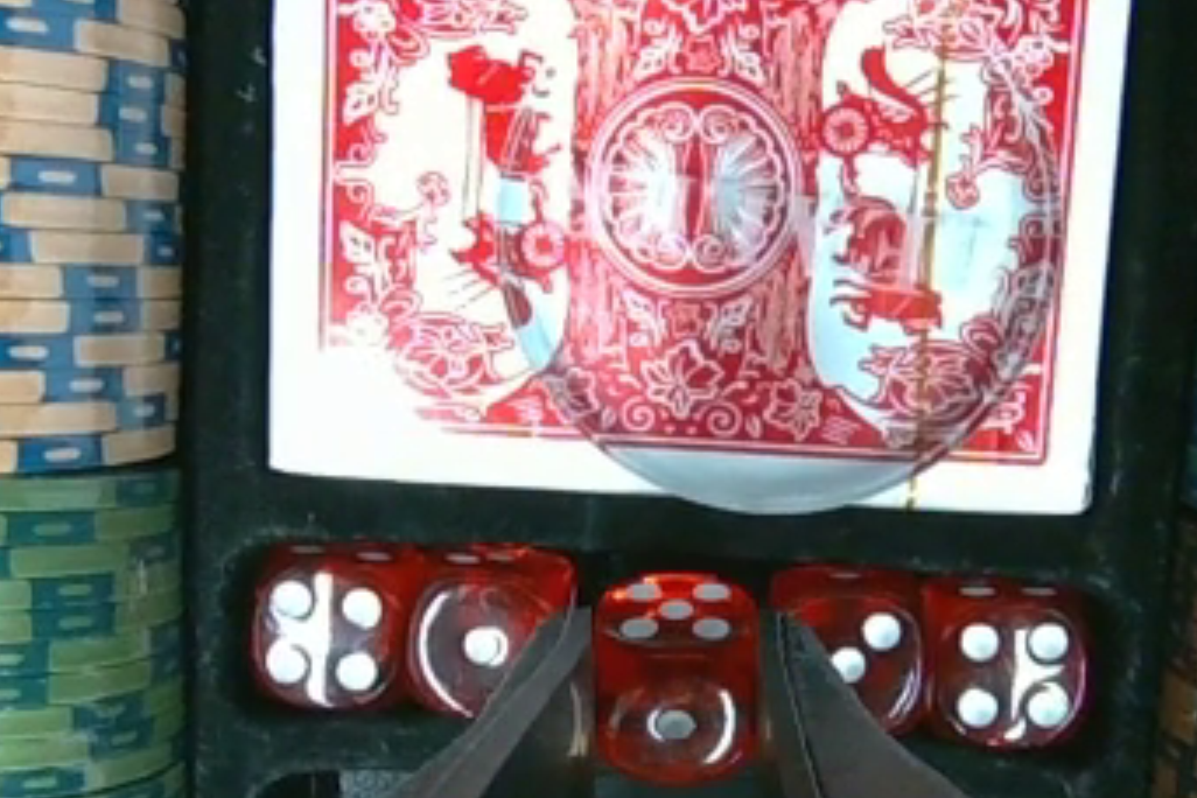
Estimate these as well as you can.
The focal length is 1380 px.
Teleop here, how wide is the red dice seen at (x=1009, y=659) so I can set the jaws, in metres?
0.018 metres.

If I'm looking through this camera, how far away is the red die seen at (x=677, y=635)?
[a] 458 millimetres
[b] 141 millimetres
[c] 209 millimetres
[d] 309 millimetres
b

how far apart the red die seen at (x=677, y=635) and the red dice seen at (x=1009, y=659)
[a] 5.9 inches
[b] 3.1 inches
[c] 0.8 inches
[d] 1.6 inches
d

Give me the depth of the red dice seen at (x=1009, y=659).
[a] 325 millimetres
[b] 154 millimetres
b

